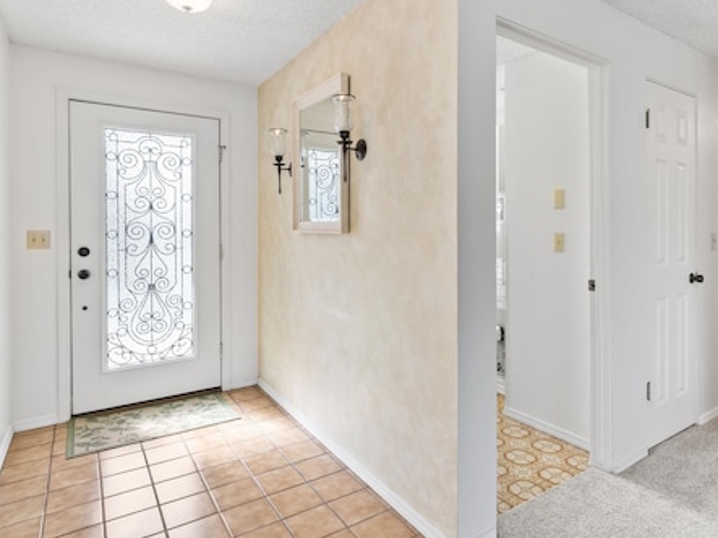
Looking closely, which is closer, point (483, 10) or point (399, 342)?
point (483, 10)

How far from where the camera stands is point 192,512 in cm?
228

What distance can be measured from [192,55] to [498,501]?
10.4ft

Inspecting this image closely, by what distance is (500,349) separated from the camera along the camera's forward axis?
3592 mm

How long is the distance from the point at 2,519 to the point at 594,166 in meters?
3.13

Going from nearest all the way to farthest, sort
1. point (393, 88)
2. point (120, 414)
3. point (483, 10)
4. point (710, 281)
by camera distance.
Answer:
point (483, 10) < point (393, 88) < point (710, 281) < point (120, 414)

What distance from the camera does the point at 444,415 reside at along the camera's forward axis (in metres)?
1.89

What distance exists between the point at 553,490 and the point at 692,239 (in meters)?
1.72

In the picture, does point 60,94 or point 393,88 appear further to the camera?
point 60,94

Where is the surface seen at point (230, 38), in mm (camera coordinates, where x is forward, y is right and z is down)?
(2860, -751, -1378)

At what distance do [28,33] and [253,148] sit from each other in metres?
1.49

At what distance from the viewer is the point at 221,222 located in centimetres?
377

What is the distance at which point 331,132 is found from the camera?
2.64 m

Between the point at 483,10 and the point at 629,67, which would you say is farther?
the point at 629,67

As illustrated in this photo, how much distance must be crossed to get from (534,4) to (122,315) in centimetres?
320

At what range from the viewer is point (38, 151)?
3220 mm

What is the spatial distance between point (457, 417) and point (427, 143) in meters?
1.08

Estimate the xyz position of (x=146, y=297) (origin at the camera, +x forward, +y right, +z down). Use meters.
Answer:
(3.58, -1.48, 0.19)

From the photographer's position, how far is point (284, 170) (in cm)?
331

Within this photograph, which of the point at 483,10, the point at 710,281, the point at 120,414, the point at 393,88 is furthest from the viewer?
the point at 120,414

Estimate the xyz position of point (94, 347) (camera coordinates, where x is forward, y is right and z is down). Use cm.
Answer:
(347, -176, 52)

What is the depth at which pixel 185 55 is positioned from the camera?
10.5 ft

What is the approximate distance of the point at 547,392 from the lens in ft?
9.50
